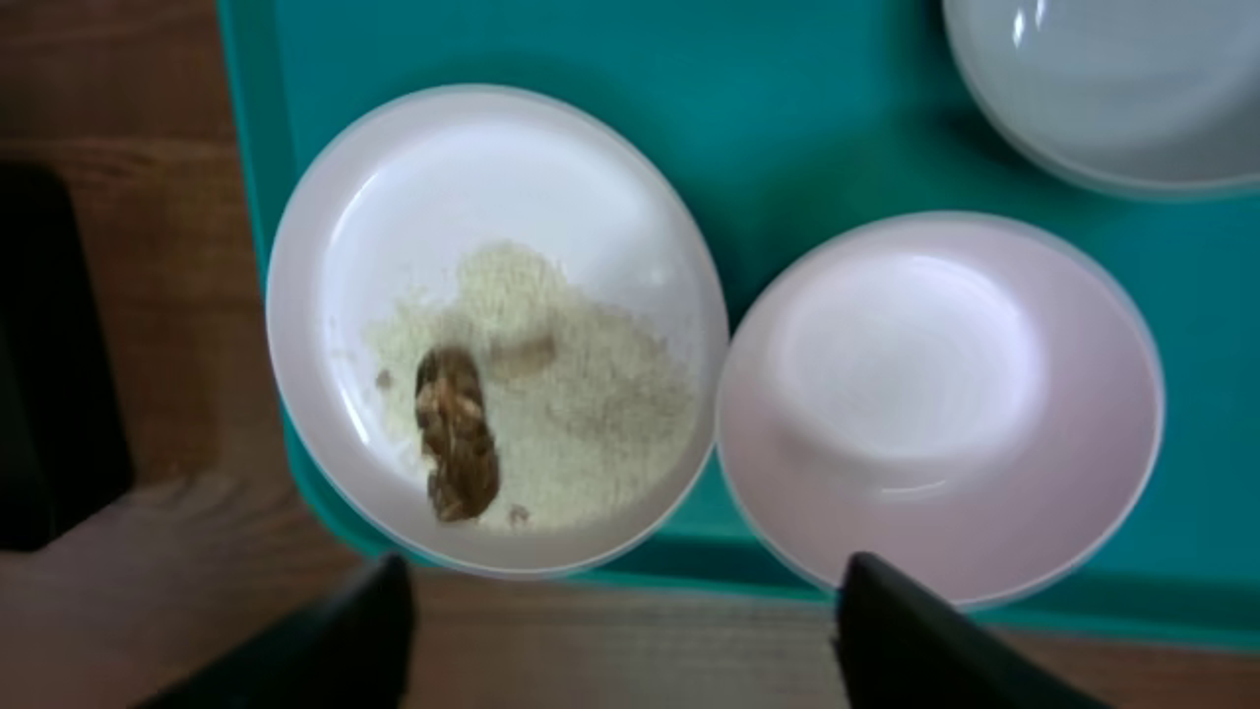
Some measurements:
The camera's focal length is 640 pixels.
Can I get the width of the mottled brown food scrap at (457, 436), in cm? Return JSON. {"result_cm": 2.5}
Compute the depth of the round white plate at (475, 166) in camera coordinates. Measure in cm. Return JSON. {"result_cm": 24.3}
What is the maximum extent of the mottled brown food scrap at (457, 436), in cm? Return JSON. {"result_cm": 6.9}
